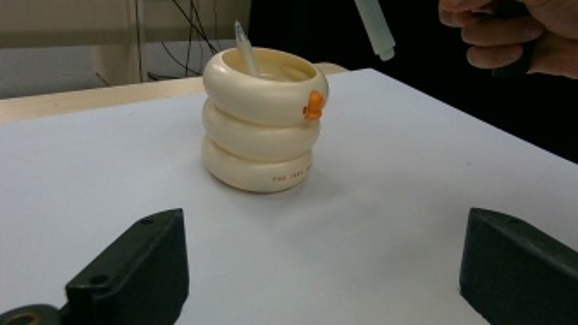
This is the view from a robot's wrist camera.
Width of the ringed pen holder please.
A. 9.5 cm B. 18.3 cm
A

